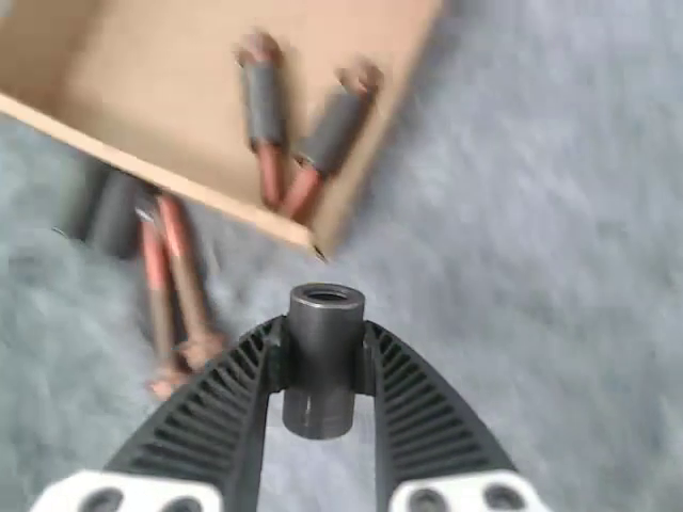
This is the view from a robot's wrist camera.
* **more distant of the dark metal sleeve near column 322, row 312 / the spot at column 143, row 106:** The spot at column 143, row 106
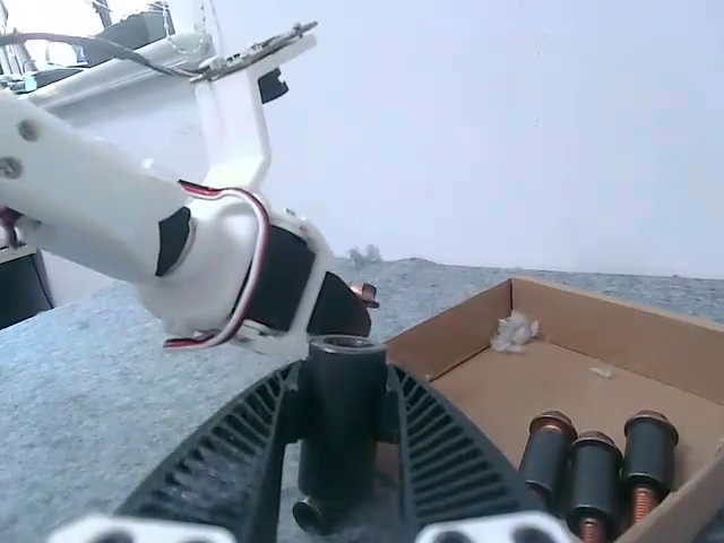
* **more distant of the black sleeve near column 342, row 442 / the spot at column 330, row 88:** The spot at column 330, row 88
